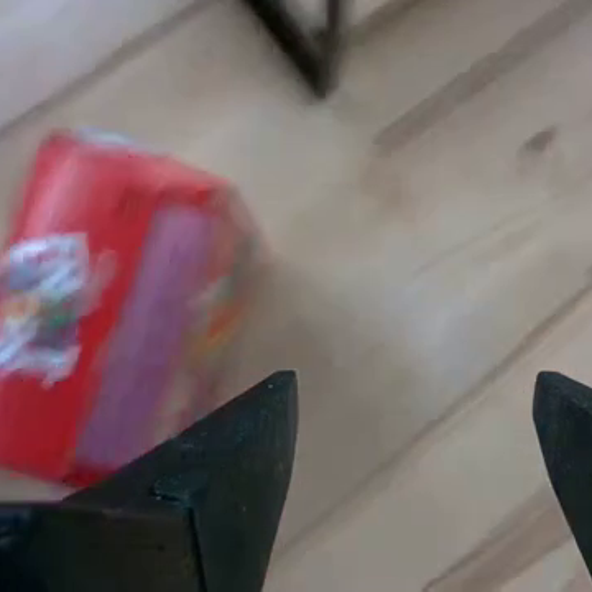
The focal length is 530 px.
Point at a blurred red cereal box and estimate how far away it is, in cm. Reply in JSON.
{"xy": [86, 313], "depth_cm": 10.6}
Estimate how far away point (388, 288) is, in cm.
24.0
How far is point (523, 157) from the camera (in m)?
0.251
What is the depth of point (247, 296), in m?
0.232
